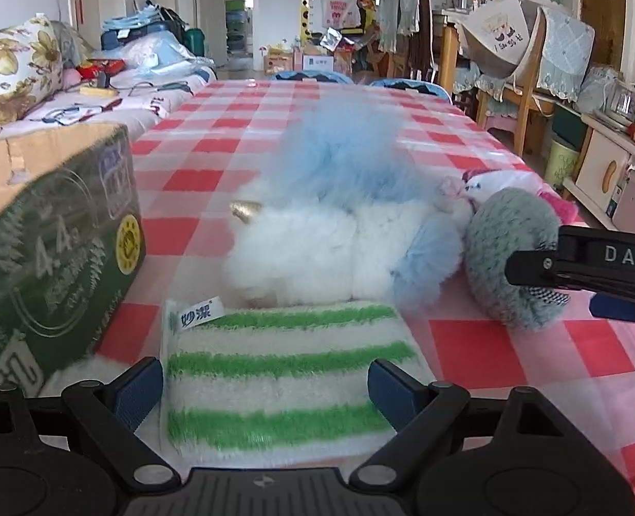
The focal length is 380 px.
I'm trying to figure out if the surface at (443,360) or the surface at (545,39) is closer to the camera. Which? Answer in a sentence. I'd say the surface at (443,360).
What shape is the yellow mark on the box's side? Round
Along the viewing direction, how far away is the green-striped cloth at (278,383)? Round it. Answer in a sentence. The depth is 0.14 metres.
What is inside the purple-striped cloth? The striped cloth has green stripes, not purple.
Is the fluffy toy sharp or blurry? Blurry
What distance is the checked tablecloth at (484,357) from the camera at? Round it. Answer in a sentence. The camera is 0.17 metres from the checked tablecloth at (484,357).
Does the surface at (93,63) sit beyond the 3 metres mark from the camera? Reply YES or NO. NO
